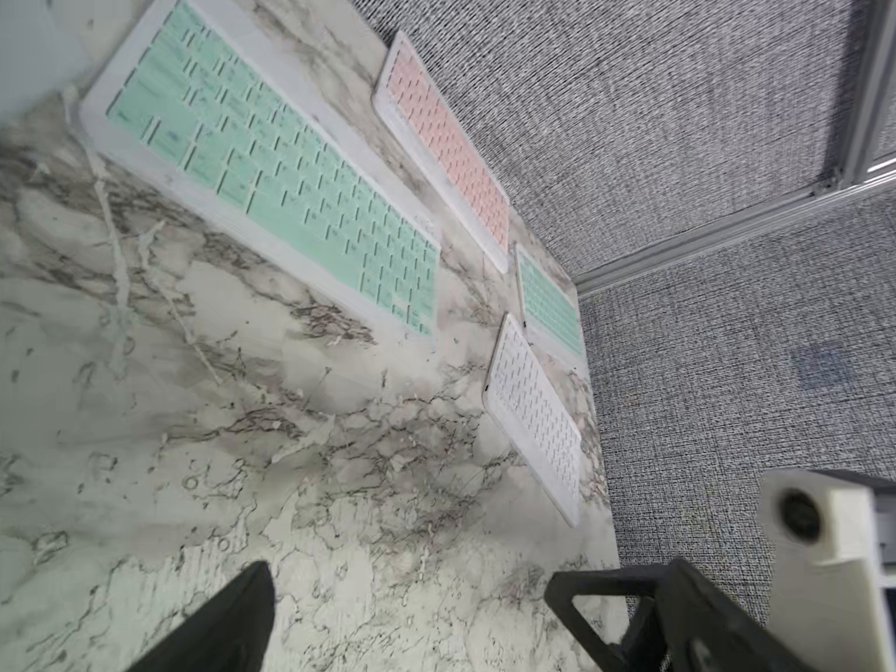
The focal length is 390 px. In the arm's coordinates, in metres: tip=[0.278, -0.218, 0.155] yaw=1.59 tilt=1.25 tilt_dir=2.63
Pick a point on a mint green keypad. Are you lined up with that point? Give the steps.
Mint green keypad: pixel (194, 103)
Going straight down, the gripper lands at: (182, 581)
Gap right in the picture ~ -0.065 m, ignoring height (the point only appears right of the landing spot because of the viewpoint)
Gap up in the picture ~ 0.222 m
Picture right, in the arm's axes = (cos(yaw), sin(yaw)) = (cos(1.59), sin(1.59)) = (-0.019, 1.000)
Picture up, in the arm's axes = (-sin(yaw), cos(yaw)) = (-1.000, -0.019)
Move = gap right * picture right + gap up * picture up = -0.065 * (-0.019, 1.000) + 0.222 * (-1.000, -0.019) = (-0.221, -0.069) m
Goal = tip + move = (0.278, -0.218) + (-0.221, -0.069) = (0.057, -0.287) m
Distance to move = sqrt((-0.221)**2 + (-0.069)**2) = 0.232 m
Lined up (within 0.02 m)? 0.232 >= 0.02, so no
